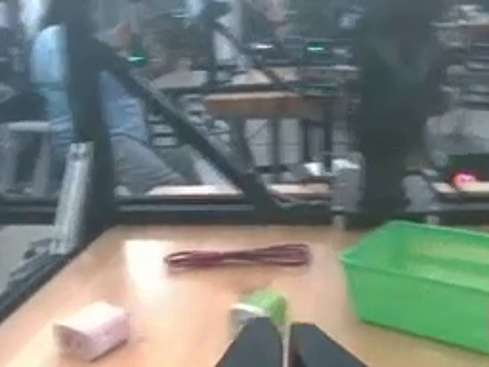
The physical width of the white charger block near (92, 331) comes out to 5.6 cm.
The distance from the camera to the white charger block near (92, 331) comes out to 47.4 cm.
